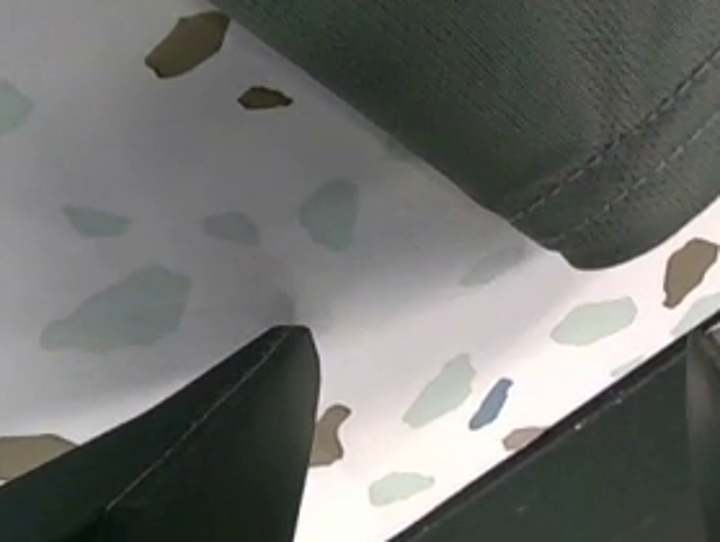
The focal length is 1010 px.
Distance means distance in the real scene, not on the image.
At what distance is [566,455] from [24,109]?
14.8cm

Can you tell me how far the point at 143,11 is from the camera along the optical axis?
0.352ft

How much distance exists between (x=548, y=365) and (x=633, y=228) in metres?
0.060

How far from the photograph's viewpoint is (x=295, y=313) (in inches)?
6.12

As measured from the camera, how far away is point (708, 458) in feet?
0.408

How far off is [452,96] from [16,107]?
48 millimetres

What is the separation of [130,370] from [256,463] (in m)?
0.038

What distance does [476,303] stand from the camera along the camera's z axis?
0.555ft

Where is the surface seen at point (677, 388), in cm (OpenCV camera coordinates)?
(6.9, 2.6, 21.6)

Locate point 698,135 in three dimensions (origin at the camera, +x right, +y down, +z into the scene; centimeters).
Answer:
(4.5, -1.8, 12.9)

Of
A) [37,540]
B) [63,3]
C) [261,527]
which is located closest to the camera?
[37,540]

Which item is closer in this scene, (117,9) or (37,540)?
(37,540)

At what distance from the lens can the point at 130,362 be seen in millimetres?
152

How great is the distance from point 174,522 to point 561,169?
65 mm

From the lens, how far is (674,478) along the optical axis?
252mm

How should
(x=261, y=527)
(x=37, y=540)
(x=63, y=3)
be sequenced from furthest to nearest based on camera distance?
(x=261, y=527) → (x=63, y=3) → (x=37, y=540)

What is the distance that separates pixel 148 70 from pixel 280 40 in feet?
0.050

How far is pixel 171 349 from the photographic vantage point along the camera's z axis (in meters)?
0.152

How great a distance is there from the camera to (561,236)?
0.458ft

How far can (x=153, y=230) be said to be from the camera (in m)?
0.133

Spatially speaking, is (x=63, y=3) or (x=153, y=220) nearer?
(x=63, y=3)

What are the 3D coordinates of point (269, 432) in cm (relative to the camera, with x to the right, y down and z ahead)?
(-1.0, 1.9, 12.8)

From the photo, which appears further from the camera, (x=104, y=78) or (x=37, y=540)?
(x=104, y=78)
